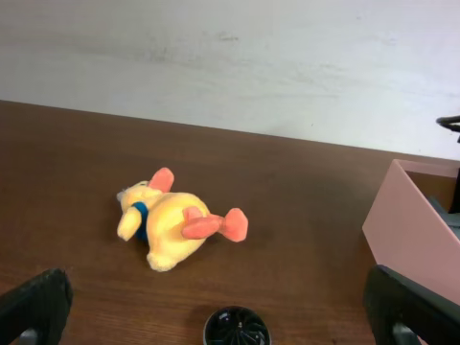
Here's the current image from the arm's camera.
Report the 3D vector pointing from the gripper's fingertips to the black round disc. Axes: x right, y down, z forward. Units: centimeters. [1.4, 8.6, 14.8]
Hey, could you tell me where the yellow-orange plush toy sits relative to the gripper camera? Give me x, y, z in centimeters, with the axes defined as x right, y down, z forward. [-4.7, 4.4, 29.8]
